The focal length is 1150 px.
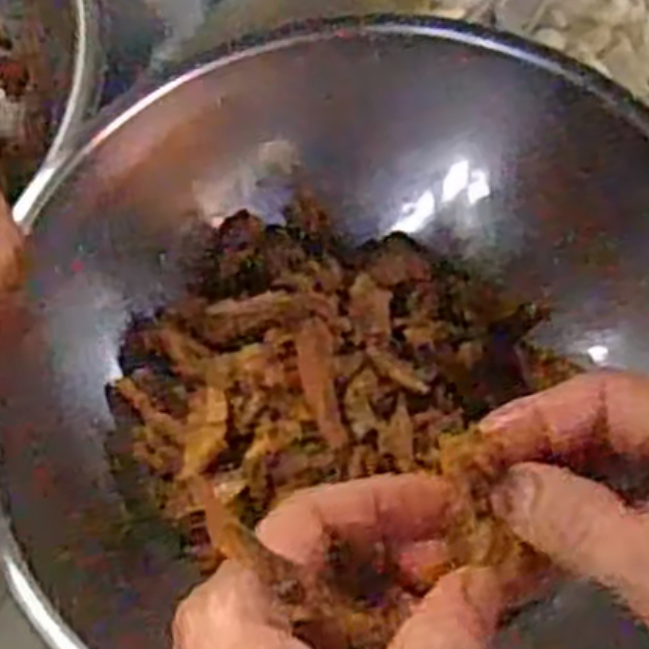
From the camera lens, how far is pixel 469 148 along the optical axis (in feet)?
1.796

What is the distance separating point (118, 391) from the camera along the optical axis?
0.531m

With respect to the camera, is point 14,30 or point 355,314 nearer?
point 355,314

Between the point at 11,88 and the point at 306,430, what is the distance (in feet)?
0.995

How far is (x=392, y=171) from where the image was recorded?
1.832ft

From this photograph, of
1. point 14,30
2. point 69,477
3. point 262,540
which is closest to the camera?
point 262,540

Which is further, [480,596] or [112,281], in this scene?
[112,281]

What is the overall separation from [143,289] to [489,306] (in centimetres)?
16.7

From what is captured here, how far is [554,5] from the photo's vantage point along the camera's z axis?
0.669 m

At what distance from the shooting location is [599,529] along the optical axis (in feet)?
1.045

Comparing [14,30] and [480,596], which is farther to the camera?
[14,30]

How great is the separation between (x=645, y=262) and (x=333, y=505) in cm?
24.2

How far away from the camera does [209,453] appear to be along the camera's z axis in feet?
1.624

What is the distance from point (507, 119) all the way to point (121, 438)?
0.233 metres

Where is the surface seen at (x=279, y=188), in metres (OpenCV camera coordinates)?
(-0.022, -0.067, 0.560)

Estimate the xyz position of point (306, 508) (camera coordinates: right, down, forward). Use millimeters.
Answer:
(-5, 54, 343)

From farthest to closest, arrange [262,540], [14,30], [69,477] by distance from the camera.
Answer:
[14,30] > [69,477] > [262,540]

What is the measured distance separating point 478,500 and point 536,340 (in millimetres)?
215

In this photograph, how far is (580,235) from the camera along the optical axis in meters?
0.536

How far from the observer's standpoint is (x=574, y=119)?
0.527 meters

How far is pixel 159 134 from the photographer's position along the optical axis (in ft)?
1.778

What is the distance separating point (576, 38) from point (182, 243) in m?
0.269

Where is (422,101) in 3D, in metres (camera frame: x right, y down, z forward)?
(0.047, -0.107, 0.547)
